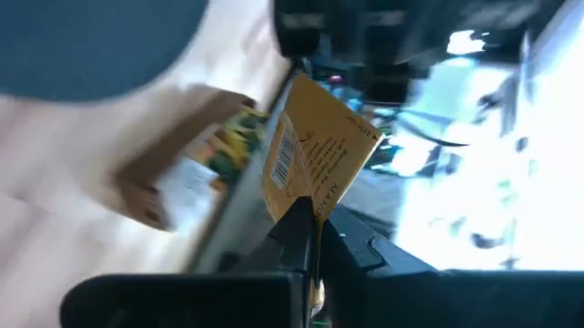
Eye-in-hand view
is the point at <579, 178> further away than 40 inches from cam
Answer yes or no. yes
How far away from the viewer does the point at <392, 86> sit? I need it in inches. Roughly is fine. 10
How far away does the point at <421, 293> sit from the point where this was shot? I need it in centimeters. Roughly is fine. 4
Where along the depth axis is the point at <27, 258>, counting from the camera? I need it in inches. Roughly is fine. 11
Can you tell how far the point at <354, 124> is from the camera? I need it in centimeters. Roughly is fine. 9
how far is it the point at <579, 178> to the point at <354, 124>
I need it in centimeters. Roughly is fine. 328
